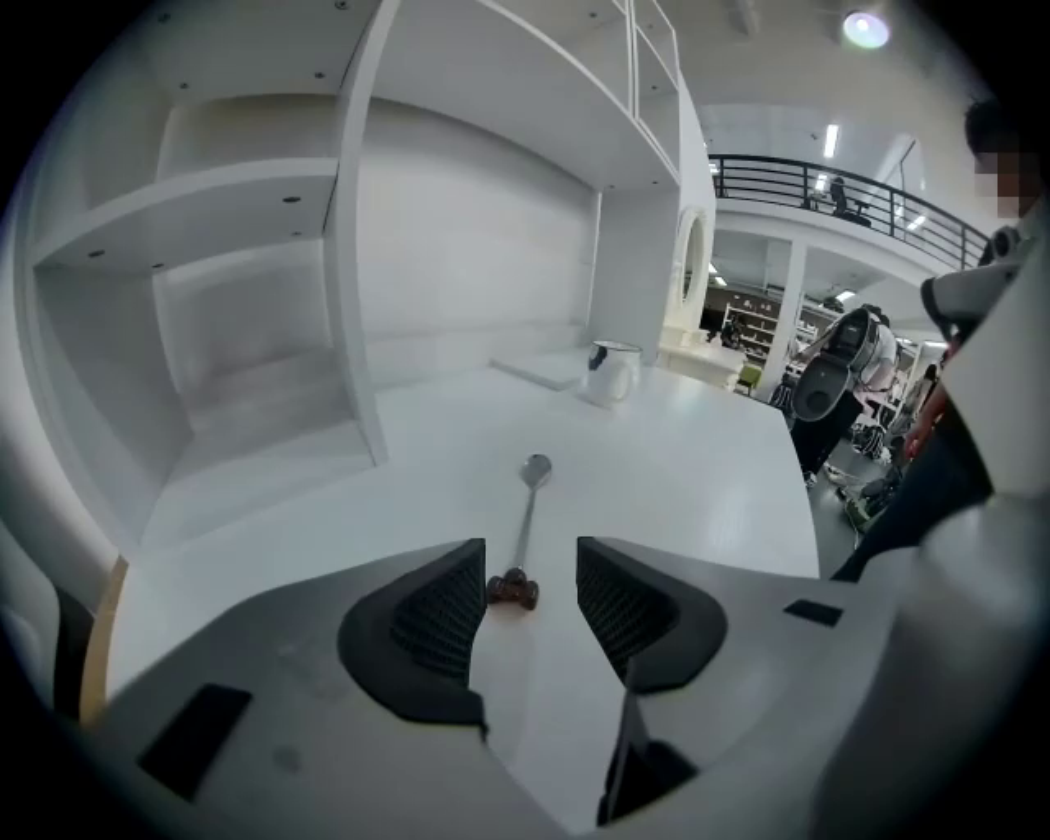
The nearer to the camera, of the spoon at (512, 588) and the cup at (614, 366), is the spoon.
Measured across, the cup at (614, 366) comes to 7.3 cm.
